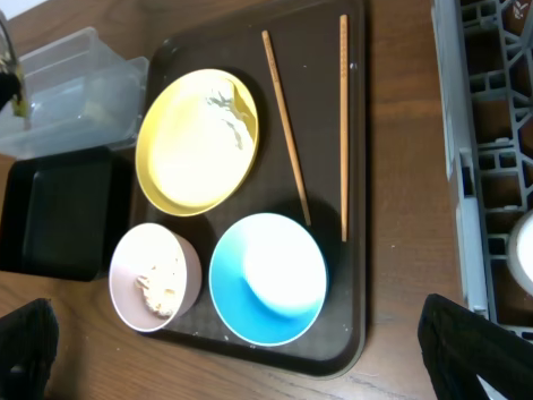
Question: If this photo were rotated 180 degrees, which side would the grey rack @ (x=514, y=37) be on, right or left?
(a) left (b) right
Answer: (a) left

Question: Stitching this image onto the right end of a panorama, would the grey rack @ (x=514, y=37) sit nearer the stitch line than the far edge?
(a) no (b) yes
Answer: (a) no

